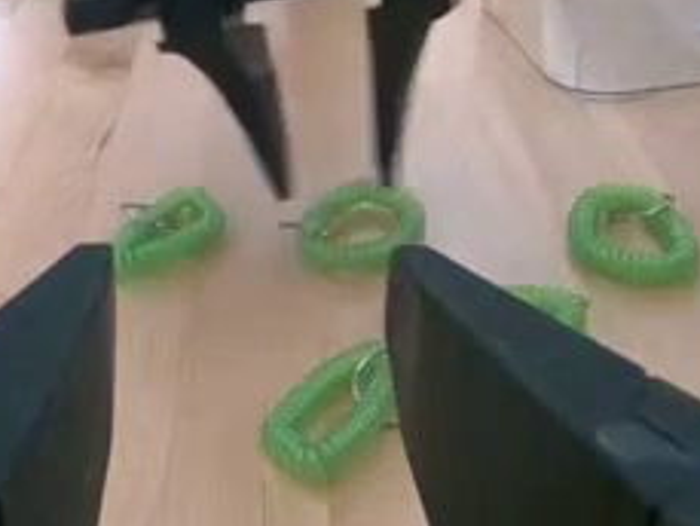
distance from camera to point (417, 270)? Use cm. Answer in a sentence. Point (417, 270) has a depth from the camera of 10.1 cm.
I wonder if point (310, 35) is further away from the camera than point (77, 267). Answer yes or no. Yes.
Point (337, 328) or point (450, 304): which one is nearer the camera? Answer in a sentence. In the comparison between point (337, 328) and point (450, 304), the closer to the camera is point (450, 304).
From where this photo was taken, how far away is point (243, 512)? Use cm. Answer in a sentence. Point (243, 512) appears at a camera distance of 29.2 cm.
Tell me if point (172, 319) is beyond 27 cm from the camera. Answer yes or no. Yes.
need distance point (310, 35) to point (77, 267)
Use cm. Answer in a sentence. The distance separating point (310, 35) and point (77, 267) is roughly 50.2 cm.
